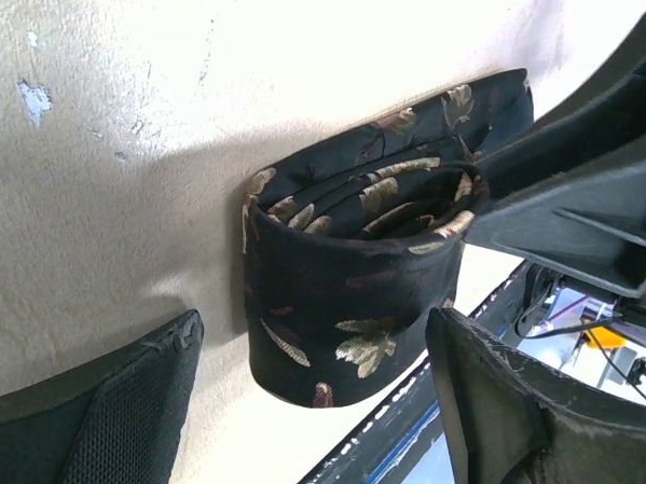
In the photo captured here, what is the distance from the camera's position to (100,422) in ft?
0.285

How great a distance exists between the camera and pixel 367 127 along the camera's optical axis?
0.591 ft

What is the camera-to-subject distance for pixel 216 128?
13.6cm

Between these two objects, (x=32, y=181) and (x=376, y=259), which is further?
(x=376, y=259)

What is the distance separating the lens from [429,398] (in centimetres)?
36.3

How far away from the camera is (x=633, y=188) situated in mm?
173

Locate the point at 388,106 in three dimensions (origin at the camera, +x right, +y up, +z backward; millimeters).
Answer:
(27, 56, -190)

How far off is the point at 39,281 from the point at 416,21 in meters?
0.159

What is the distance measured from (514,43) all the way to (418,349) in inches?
7.36

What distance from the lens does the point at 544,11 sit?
0.263 m

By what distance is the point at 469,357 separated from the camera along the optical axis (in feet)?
0.372

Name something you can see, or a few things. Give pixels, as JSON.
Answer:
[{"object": "dark tie", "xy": [346, 301]}]

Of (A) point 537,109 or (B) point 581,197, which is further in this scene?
(A) point 537,109

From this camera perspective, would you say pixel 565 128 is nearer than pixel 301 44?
No

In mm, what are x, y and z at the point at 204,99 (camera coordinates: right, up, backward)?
(-32, 39, -129)

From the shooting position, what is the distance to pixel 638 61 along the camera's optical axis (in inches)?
7.26

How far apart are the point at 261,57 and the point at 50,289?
8.5cm

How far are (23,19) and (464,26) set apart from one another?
0.178 metres
